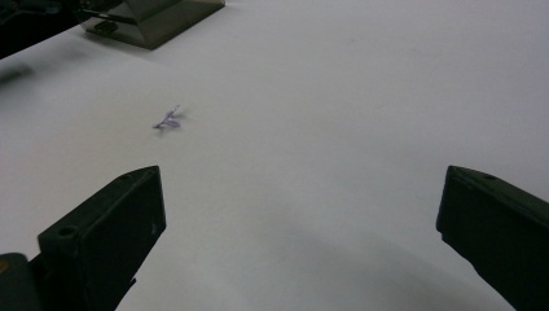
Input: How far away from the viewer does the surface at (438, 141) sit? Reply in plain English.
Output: Seen from the camera, the surface at (438, 141) lies at a depth of 0.159 m.
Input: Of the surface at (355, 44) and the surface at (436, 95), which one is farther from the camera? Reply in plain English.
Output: Comparing the surface at (355, 44) and the surface at (436, 95), the more distant object is the surface at (355, 44).
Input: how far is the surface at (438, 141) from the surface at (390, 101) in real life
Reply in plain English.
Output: The distance separating the surface at (390, 101) and the surface at (438, 141) is roughly 0.045 m.
